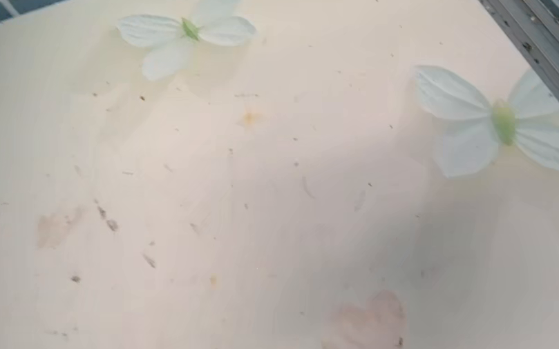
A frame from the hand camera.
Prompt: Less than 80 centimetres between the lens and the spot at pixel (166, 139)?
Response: Yep.

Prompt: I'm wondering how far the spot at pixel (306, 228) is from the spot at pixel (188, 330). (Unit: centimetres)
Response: I get 7.7 centimetres.

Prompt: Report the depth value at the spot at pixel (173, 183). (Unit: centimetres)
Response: 29.8 centimetres.

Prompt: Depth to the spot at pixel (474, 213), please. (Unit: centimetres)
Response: Its depth is about 24.9 centimetres.

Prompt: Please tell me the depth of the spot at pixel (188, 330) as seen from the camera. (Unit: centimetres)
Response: That's 25.4 centimetres.

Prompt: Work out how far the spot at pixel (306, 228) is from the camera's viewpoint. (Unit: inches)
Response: 10.5 inches from the camera.

